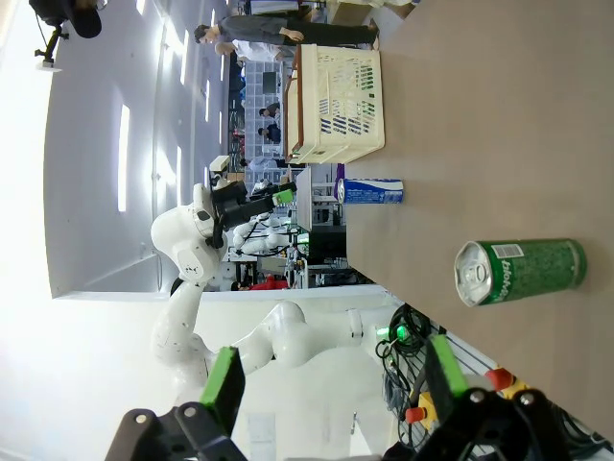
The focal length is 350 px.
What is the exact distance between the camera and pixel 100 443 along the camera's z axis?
1.38 meters

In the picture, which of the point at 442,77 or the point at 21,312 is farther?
the point at 21,312

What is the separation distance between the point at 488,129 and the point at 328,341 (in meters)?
0.70

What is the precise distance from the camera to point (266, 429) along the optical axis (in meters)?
1.38

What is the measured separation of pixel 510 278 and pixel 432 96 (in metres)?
0.49

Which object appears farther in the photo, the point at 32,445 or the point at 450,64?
the point at 32,445

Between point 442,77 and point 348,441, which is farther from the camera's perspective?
point 348,441

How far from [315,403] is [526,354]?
3.903 ft

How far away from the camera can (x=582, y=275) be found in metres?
0.27

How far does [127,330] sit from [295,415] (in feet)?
2.80

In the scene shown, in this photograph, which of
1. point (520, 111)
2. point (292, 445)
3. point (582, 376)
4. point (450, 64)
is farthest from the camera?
point (292, 445)

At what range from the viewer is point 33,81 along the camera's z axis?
5.647 feet

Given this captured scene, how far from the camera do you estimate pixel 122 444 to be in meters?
0.08

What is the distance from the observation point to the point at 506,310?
418mm

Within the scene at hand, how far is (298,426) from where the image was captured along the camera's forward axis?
1.38 metres

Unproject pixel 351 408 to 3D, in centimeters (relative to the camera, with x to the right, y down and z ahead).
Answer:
(23.0, 72.7, 139.3)

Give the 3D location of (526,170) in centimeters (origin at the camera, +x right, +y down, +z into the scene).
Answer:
(28.3, -8.8, 36.6)

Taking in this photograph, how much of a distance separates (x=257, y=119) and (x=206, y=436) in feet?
19.33

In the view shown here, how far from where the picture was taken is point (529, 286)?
25.3cm

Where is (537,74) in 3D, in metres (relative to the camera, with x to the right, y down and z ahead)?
(0.283, -0.197, 0.311)

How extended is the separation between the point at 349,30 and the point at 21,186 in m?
2.76

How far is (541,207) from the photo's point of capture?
1.120 feet

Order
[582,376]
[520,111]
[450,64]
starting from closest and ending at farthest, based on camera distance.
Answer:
[582,376]
[520,111]
[450,64]
